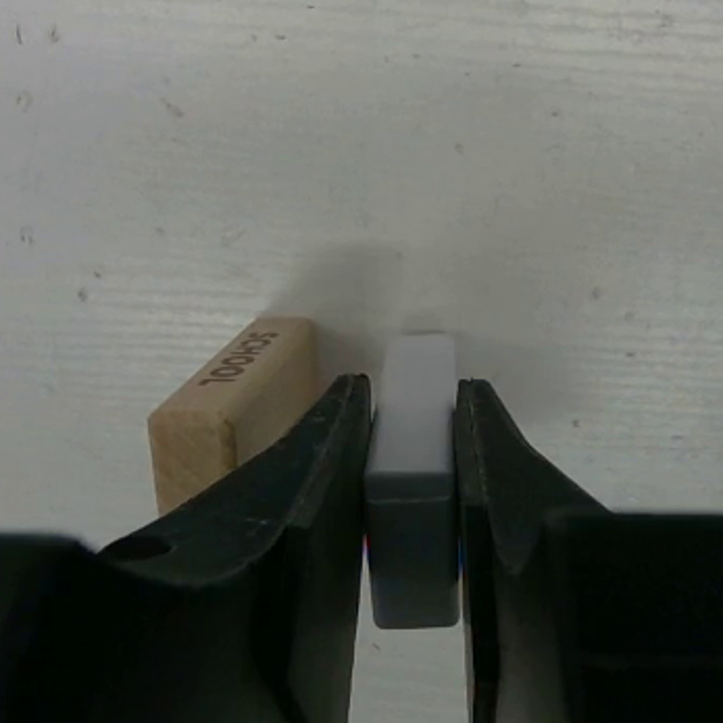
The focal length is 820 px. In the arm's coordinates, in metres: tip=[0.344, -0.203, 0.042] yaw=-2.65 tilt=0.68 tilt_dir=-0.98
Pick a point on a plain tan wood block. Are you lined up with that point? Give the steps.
Plain tan wood block: pixel (244, 399)
Spot straight below the gripper: (406, 436)
Error right in the picture ≈ -0.028 m
Error up in the picture ≈ 0.008 m
Picture right, in the arm's axes = (cos(yaw), sin(yaw)) = (cos(-2.65), sin(-2.65)) = (-0.882, -0.472)
Picture up, in the arm's axes = (-sin(yaw), cos(yaw)) = (0.472, -0.882)
Move = error right * picture right + error up * picture up = -0.028 * (-0.882, -0.472) + 0.008 * (0.472, -0.882) = (0.028, 0.006) m
New position = tip + move = (0.344, -0.203) + (0.028, 0.006) = (0.372, -0.197) m
Distance to move = sqrt(0.028^2 + 0.006^2) = 0.029 m
Lined up (within 0.02 m)? 0.029 >= 0.02, so no
